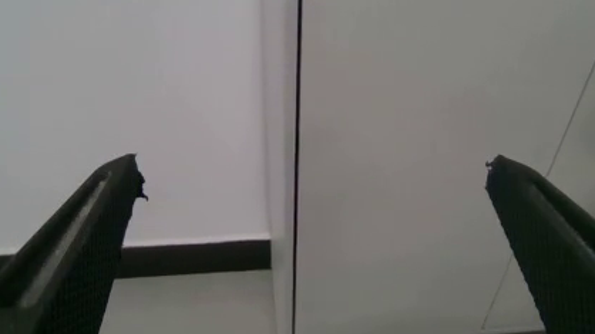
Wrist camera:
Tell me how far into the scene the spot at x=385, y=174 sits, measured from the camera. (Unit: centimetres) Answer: 46.0 centimetres
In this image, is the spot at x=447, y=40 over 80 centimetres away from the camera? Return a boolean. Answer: false
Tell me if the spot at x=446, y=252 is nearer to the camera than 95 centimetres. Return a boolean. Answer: true
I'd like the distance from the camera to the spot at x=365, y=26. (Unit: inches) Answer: 14.7 inches
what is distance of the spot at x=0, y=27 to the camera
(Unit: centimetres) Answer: 60.8 centimetres
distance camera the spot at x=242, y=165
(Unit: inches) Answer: 30.1 inches
